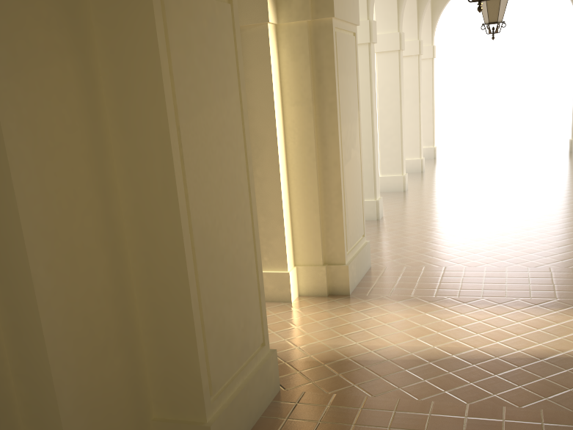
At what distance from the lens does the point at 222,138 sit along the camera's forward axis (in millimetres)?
5064

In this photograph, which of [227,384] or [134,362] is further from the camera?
[227,384]

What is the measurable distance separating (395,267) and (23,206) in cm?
726

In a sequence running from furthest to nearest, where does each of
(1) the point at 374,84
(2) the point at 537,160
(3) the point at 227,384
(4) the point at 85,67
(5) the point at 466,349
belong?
1. (2) the point at 537,160
2. (1) the point at 374,84
3. (5) the point at 466,349
4. (3) the point at 227,384
5. (4) the point at 85,67

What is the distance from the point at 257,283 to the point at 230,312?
687 mm

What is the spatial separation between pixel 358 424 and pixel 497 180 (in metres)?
14.0

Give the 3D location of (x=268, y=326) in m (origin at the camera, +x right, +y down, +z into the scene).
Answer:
(-0.22, 1.37, 7.85)

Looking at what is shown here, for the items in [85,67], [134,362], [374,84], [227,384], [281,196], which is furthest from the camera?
[374,84]

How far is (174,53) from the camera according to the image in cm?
438

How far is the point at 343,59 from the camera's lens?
882cm

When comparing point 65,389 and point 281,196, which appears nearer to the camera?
point 65,389

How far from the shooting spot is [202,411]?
4636 mm

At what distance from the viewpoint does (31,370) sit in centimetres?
376

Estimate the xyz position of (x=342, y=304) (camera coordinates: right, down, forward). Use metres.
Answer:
(0.75, 1.19, 8.45)

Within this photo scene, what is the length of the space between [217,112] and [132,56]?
90 centimetres

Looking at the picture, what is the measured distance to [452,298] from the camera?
8358mm

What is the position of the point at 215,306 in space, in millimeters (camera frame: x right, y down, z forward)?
(-542, 694, 4843)

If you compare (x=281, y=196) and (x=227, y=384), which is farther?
(x=281, y=196)

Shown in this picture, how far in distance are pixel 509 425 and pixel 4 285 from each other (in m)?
3.93

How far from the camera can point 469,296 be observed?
8396 millimetres

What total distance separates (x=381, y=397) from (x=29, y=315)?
331cm

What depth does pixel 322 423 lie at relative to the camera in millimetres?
5328

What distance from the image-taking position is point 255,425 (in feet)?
17.7
